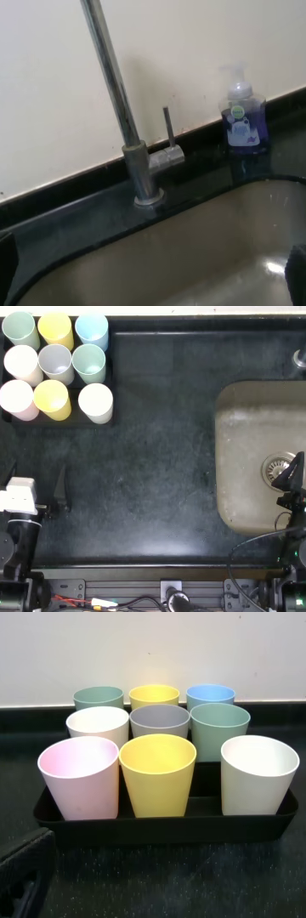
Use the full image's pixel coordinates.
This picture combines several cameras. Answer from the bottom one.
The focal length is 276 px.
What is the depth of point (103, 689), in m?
0.43
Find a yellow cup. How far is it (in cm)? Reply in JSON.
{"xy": [157, 773], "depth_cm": 24.3}
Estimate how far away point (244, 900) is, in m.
0.24
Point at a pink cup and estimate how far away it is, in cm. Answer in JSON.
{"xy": [79, 778], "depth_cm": 23.7}
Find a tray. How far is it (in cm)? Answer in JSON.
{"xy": [160, 828], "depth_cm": 27.1}
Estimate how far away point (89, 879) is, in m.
0.25
